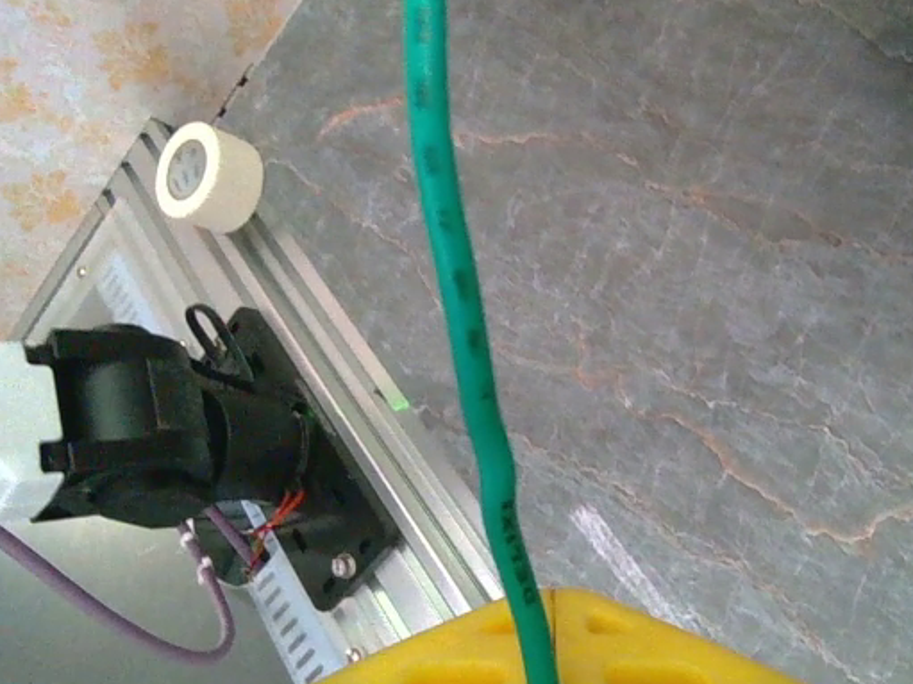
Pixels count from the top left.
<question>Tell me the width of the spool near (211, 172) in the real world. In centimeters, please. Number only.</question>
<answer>7.5</answer>
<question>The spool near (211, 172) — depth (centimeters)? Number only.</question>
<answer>45.1</answer>
